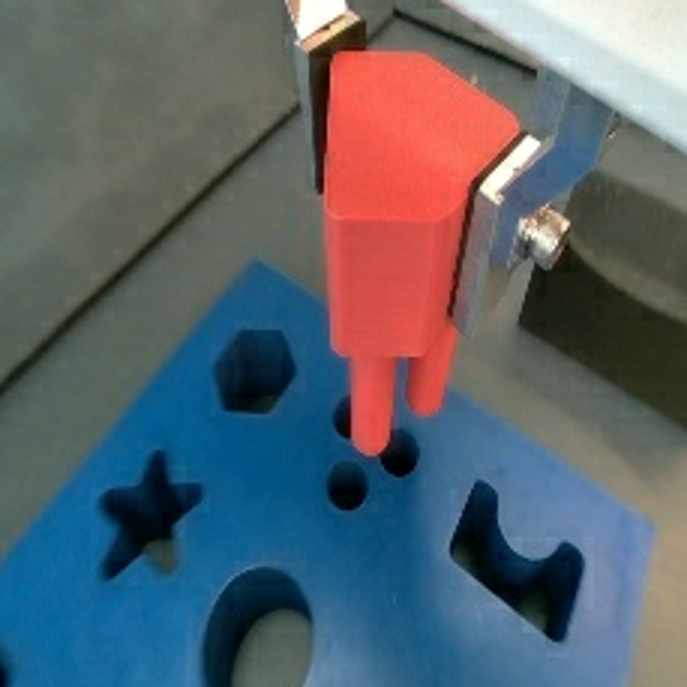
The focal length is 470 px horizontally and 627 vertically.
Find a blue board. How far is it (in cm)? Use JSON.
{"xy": [514, 547], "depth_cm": 19.6}
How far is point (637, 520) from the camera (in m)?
0.201
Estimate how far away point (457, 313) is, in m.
0.135
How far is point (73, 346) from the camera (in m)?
0.311
